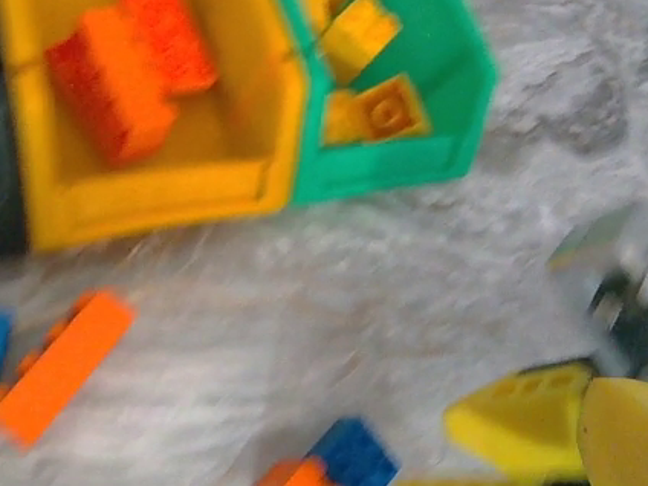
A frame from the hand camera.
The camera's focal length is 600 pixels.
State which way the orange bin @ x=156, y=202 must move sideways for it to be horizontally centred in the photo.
right
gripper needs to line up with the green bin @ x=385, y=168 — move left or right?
right
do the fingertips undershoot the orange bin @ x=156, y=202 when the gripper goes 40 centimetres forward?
No
